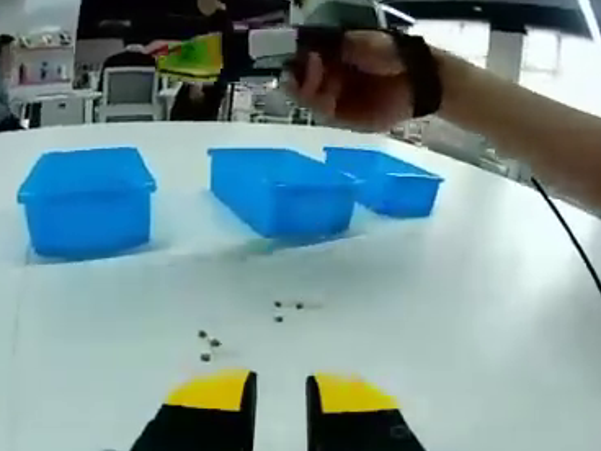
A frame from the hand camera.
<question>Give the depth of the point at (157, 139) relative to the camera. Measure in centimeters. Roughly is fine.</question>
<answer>About 71 cm</answer>
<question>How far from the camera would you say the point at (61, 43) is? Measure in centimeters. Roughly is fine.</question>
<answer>About 262 cm</answer>
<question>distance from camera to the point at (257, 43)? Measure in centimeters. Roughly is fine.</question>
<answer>About 21 cm</answer>
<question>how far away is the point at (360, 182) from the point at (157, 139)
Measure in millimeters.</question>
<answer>About 543 mm</answer>
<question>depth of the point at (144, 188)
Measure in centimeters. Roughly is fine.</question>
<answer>About 26 cm</answer>
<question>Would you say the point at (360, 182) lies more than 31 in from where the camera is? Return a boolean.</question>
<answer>False</answer>
